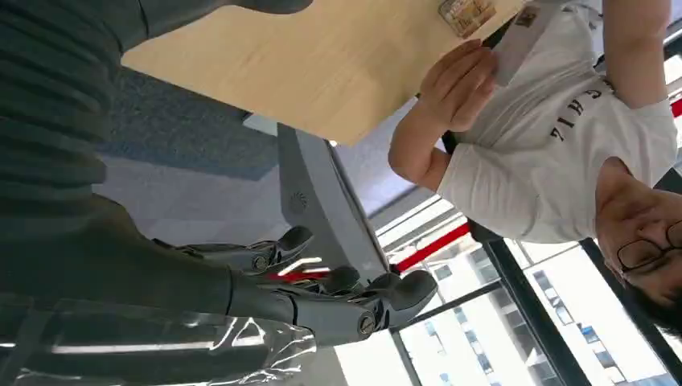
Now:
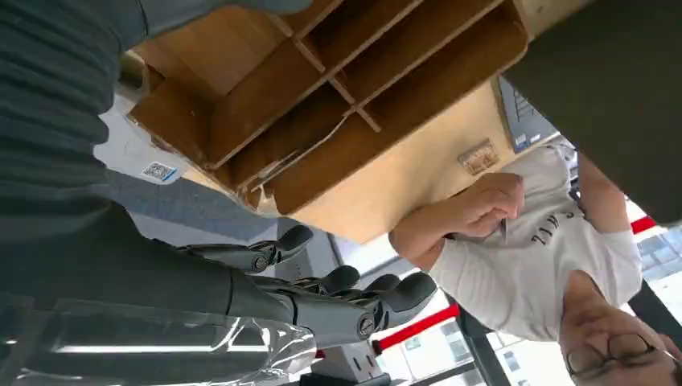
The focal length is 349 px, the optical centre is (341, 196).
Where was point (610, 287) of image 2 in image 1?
[643, 168]
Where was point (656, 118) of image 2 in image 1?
out of view
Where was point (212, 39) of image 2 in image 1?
out of view
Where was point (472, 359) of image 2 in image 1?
[499, 279]
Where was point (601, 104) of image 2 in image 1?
out of view
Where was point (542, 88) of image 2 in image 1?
out of view
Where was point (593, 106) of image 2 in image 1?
out of view
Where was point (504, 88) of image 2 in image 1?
out of view
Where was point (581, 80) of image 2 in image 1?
out of view
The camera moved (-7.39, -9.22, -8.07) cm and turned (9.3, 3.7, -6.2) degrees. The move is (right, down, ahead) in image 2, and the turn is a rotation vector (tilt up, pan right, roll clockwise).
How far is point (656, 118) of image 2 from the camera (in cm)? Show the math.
In image 1: out of view, so can't triangulate
Estimated depth ≈ 26.3 cm
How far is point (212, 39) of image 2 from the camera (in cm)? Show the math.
In image 1: out of view, so can't triangulate
Estimated depth ≈ 22.6 cm
